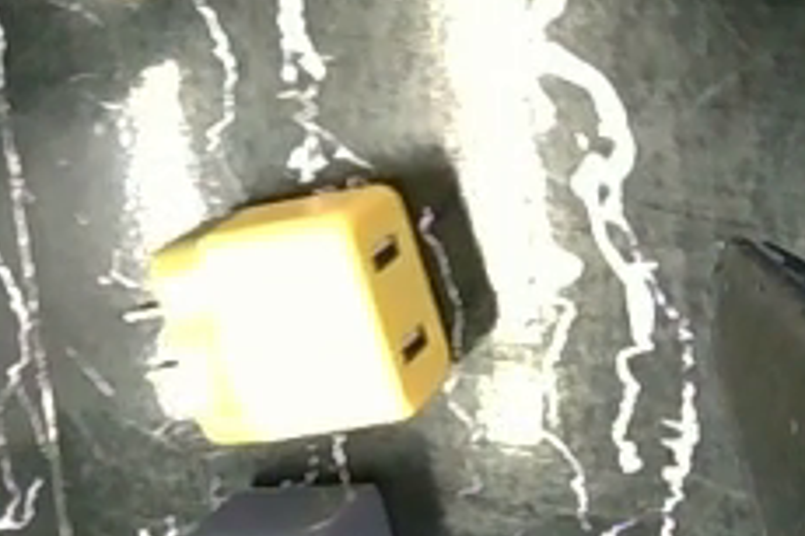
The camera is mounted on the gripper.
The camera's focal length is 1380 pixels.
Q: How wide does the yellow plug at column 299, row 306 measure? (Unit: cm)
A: 5.2 centimetres
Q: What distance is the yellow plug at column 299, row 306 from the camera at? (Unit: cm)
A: 24.6 centimetres
